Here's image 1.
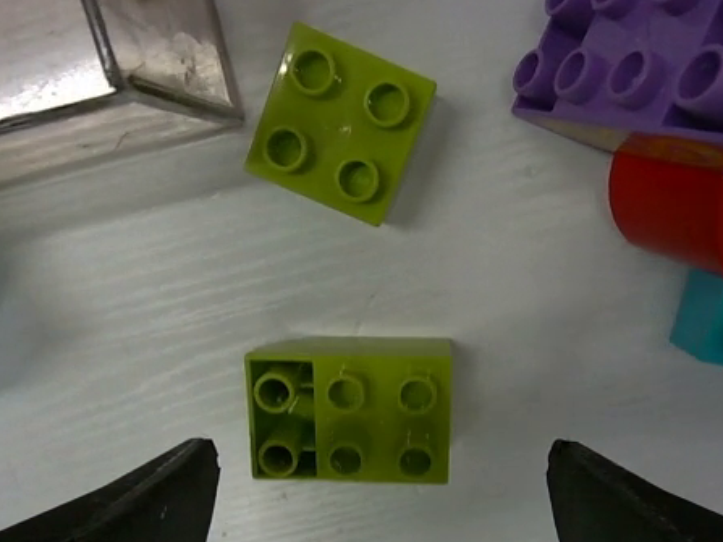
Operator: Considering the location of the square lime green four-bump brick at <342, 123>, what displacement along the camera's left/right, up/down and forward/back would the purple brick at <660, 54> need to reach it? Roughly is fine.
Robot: left by 0.06 metres / down by 0.00 metres / forward by 0.02 metres
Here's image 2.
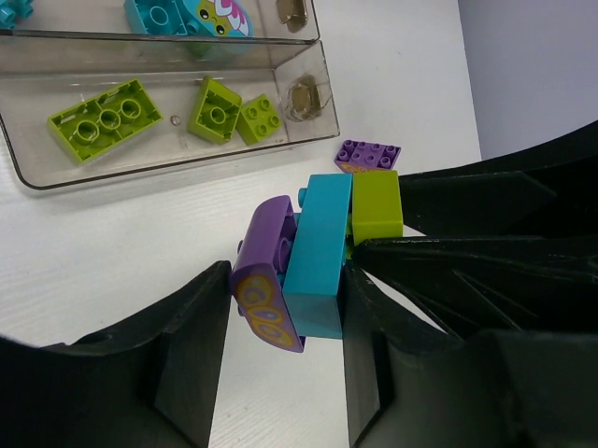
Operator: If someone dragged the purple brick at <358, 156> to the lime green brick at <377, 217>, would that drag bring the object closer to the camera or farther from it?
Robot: closer
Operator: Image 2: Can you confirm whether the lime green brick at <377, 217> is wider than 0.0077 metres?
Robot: yes
